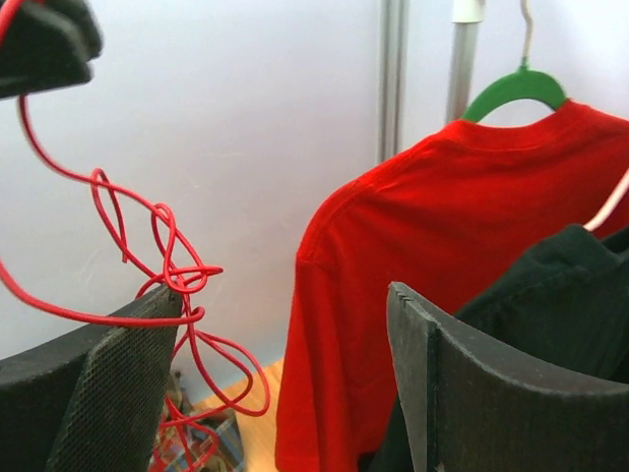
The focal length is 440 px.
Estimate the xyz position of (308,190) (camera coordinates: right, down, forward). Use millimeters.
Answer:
(-10, -74, 713)

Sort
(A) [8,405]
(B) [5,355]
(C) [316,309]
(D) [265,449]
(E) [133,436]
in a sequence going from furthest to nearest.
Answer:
(D) [265,449]
(B) [5,355]
(C) [316,309]
(E) [133,436]
(A) [8,405]

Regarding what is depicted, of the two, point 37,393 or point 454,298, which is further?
point 454,298

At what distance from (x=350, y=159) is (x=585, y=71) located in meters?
0.350

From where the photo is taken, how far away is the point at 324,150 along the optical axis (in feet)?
2.316

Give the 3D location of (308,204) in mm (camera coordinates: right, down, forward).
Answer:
(-11, -51, 722)

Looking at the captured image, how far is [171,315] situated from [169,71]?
1.526 feet

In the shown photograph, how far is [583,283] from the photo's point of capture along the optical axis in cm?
26.0

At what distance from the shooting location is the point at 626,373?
472mm

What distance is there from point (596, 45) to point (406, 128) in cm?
30.3

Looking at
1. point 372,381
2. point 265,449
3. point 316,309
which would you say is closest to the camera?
point 316,309

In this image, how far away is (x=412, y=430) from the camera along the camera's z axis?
0.118 metres

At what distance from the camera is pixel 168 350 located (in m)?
0.134

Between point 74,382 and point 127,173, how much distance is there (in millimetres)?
500

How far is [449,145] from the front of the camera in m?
0.356

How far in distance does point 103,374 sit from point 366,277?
0.294 m

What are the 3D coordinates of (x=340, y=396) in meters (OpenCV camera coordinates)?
(0.023, 0.142, 0.389)

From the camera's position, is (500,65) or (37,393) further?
(500,65)

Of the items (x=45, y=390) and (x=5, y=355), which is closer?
(x=45, y=390)

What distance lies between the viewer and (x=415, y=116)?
0.735 metres

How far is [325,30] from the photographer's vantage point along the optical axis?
2.085 feet

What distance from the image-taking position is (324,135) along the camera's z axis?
2.286ft

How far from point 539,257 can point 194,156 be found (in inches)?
17.59
